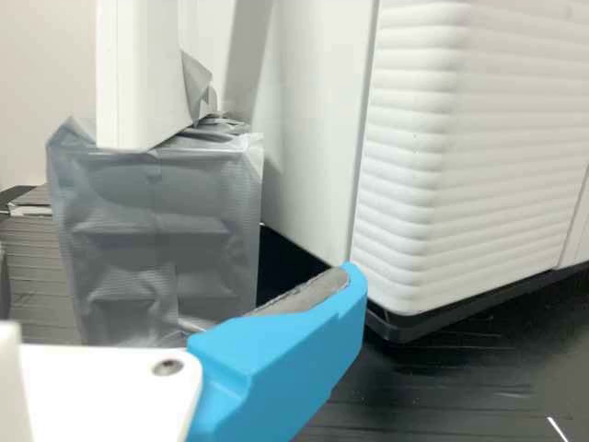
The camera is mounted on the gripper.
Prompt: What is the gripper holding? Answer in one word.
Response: Nothing

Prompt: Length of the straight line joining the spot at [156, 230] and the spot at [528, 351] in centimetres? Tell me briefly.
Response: 21.2 cm or so.

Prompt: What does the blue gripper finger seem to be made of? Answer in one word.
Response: Plastic

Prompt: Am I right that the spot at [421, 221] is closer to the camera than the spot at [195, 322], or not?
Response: Yes.

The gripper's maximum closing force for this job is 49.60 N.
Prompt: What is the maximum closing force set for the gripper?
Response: 49.60 N

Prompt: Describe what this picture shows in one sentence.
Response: A blue and white gripper finger reaches over a dark, scuffed surface in front of a white ribbed casing and an object wrapped in grey tape.

